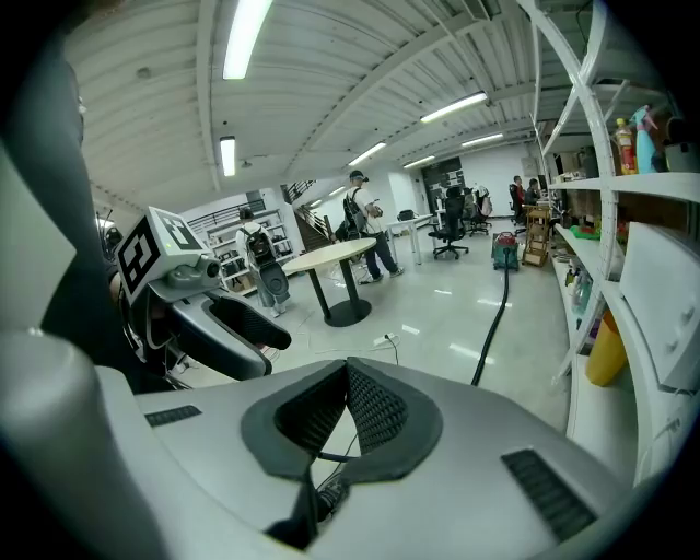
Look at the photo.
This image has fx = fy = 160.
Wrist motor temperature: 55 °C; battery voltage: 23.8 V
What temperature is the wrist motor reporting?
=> 55 °C
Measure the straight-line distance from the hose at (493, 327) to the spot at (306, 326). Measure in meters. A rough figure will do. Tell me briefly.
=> My estimate is 1.9 m.
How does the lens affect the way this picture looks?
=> It is a wide fisheye view, with curved lines and dark, rounded corners.
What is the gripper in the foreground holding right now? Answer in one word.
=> Nothing
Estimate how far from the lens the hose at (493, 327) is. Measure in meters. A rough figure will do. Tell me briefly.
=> Its depth is about 1.1 m.
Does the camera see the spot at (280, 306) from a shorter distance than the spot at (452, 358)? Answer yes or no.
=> no
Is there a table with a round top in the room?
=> Yes, there is.
